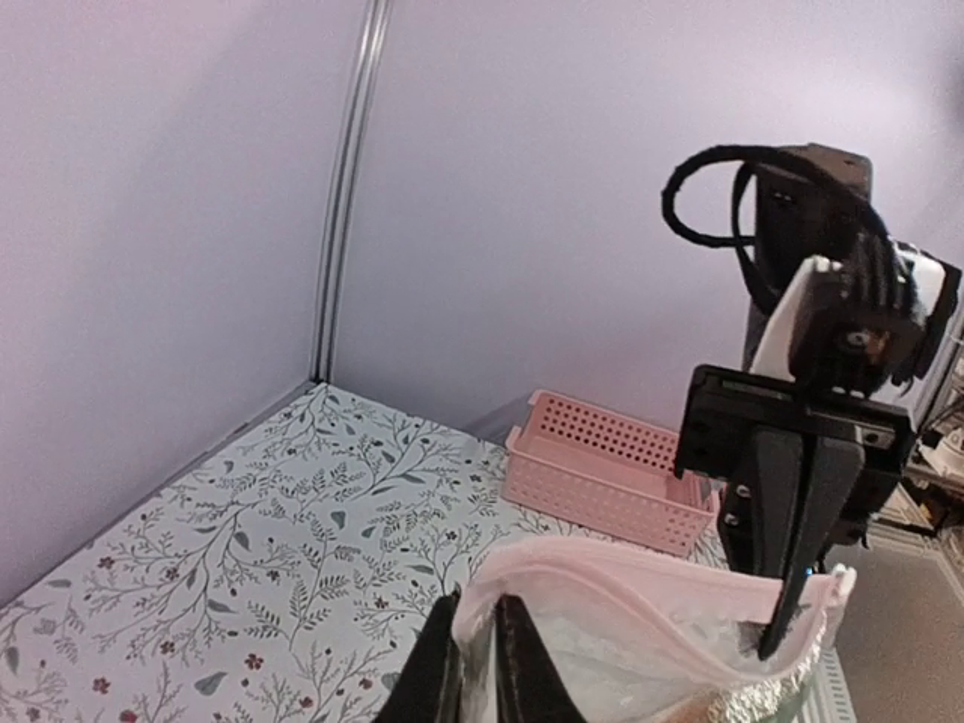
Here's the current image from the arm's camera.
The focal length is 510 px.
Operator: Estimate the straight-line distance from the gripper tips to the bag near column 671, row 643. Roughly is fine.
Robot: 67 mm.
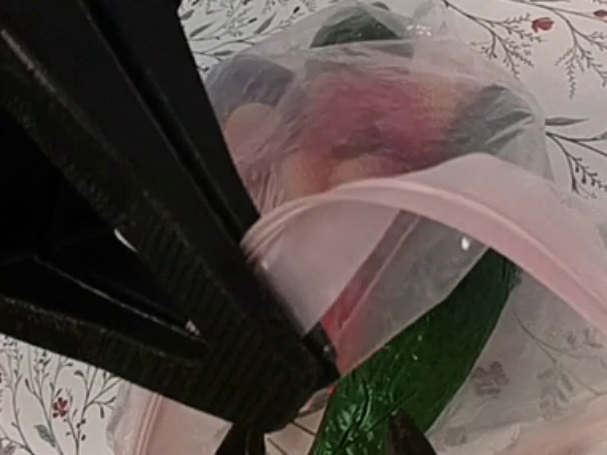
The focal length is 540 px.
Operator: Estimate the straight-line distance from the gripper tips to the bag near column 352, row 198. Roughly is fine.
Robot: 50 mm.
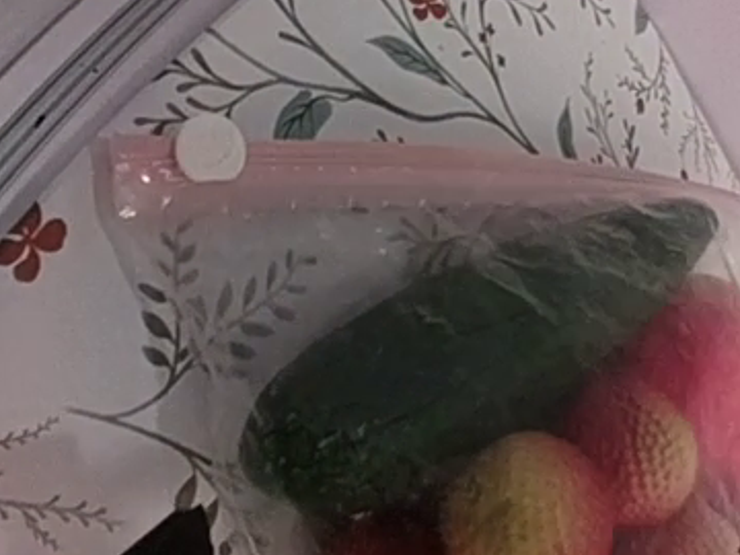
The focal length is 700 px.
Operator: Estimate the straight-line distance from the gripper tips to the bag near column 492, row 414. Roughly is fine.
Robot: 42 mm.
